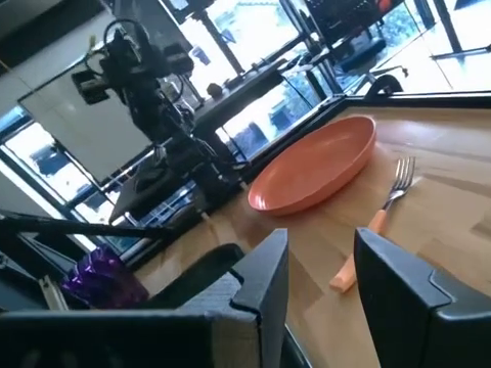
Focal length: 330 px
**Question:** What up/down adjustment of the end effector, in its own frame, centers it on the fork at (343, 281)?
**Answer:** 14.3 centimeters down

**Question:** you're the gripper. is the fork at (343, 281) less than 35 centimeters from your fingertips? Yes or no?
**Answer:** Yes

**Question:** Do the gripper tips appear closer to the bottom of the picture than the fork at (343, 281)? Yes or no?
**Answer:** No

